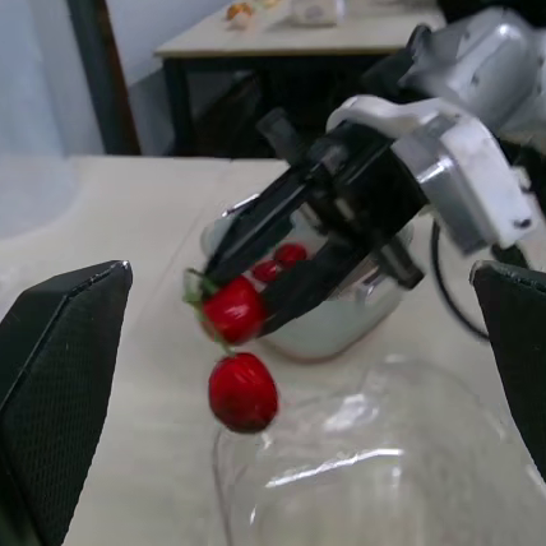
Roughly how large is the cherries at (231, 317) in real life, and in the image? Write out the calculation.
Real span: about 2.4 cm
Opposite edges: (213, 331), (260, 296)
Apparent span = sqrt((260 - 213)^2 + (331 - 296)^2) = 59 px
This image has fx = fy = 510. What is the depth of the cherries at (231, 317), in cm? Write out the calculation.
Distance = focal length * real span / apparent span = 510 * 2.4 / 59 = 20.7 cm
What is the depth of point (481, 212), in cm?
16.3
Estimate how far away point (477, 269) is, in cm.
10.3
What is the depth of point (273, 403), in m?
0.166
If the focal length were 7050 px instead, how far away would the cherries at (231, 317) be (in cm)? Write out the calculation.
Distance = focal length * real span / apparent span = 7050 * 2.4 / 59 = 286.8 cm
